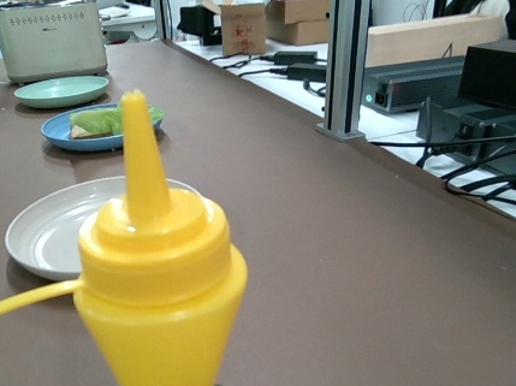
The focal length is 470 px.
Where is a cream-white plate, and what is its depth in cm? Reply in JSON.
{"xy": [42, 236], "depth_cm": 48.5}
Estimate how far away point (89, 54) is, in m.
1.165
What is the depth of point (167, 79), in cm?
113.0
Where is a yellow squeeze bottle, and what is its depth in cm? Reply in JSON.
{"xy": [158, 297], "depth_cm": 9.4}
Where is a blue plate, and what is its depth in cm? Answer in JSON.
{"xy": [55, 129], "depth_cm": 77.0}
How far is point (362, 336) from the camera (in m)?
0.341
